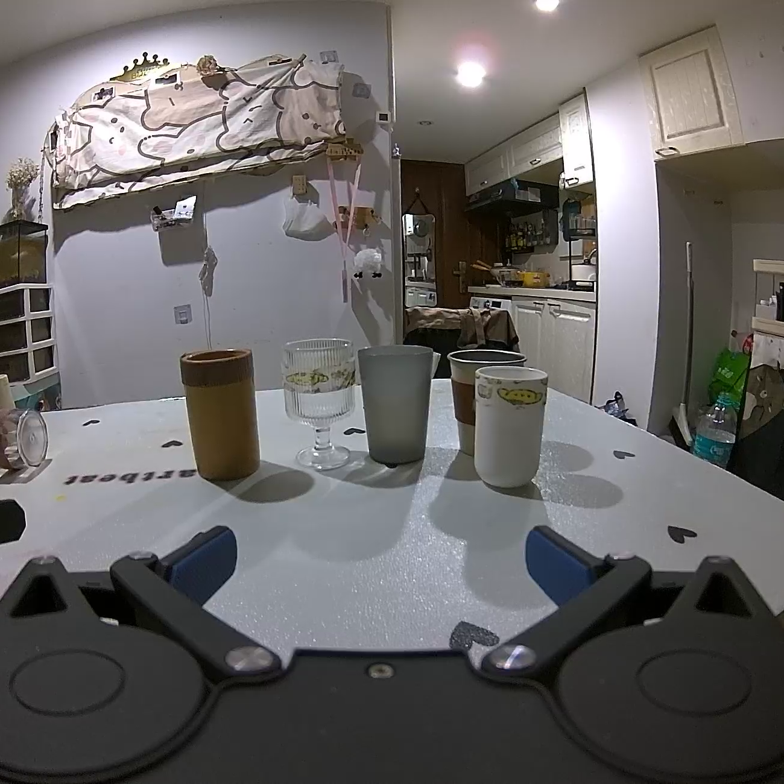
**Can I get the width of the white cup at (x=511, y=395)? Reply in plain English.**
The white cup at (x=511, y=395): about 6.0cm.

**Which one is farther, camera-wise: the white cup at (x=511, y=395) or the grey tumbler at (x=397, y=374)? Reply in plain English.**
The grey tumbler is deeper.

**Measure longest side of the white cup at (x=511, y=395). Reply in plain English.**
Around 10.8cm, longest side.

**please estimate depth for the beige cup at (x=464, y=363)
Reply in plain English.**
About 43.3cm from the camera.

